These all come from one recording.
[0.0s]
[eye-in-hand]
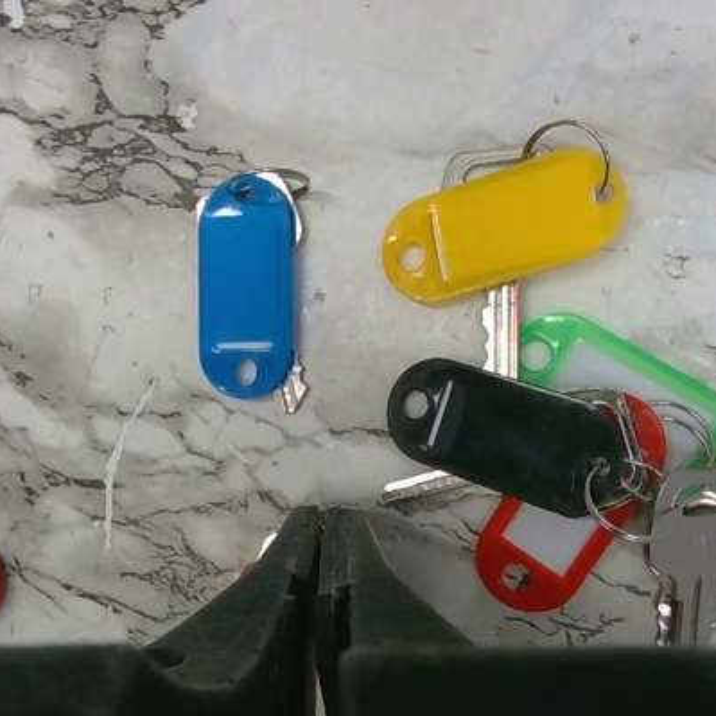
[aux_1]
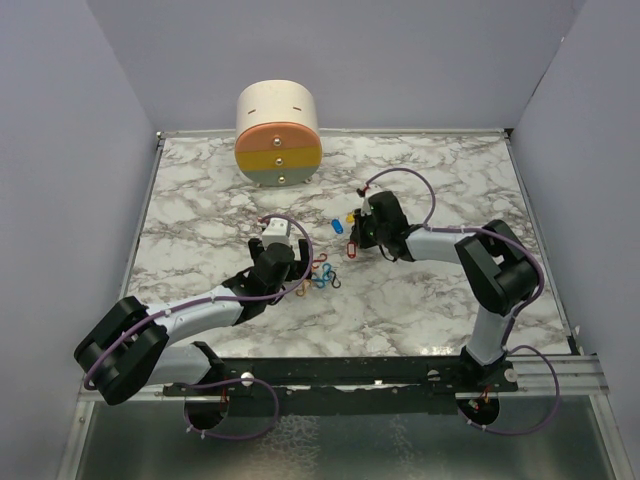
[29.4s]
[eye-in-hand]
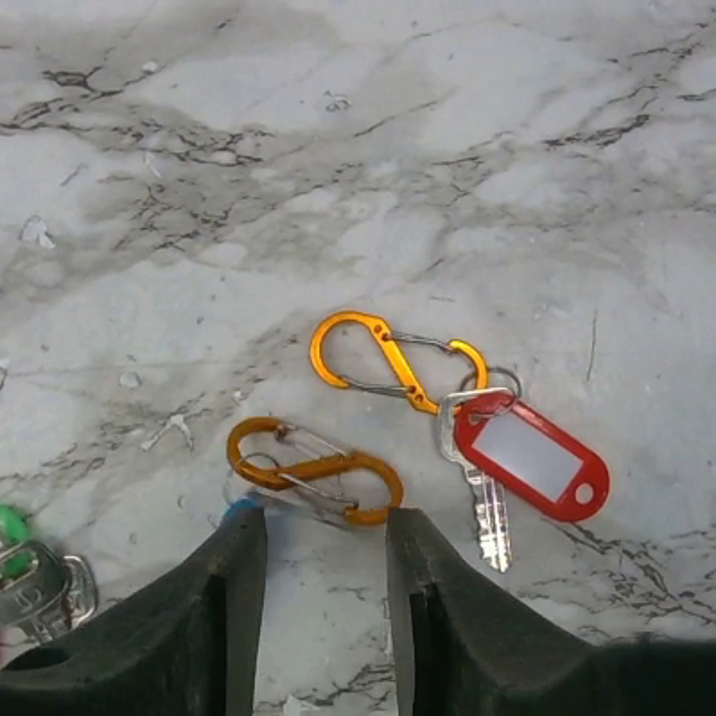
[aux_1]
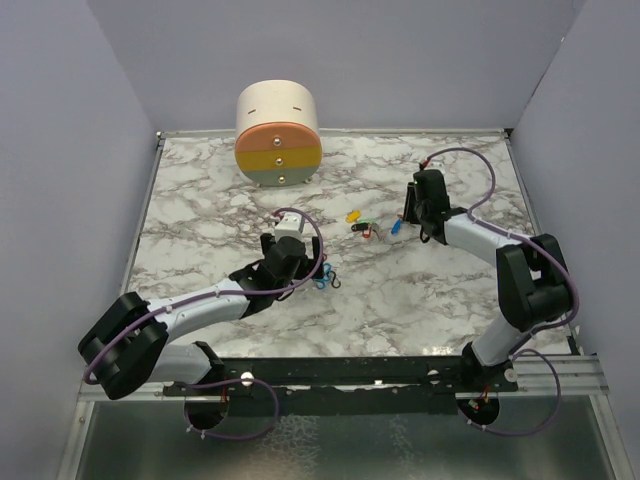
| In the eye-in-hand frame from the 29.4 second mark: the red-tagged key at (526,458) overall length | 5 cm |
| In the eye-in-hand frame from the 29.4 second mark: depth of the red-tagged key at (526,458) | 20 cm |
